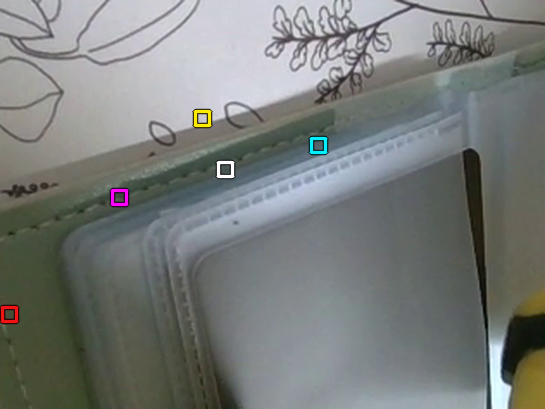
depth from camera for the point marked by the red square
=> ~8.0 centimeters.
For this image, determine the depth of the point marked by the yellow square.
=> ~9.2 centimeters.
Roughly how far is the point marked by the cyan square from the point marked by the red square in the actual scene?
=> ~5.1 centimeters.
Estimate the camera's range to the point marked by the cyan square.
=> ~10.4 centimeters.
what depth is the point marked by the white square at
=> ~9.5 centimeters.
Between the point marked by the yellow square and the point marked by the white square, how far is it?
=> ~0.8 centimeters.
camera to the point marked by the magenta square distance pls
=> ~8.6 centimeters.
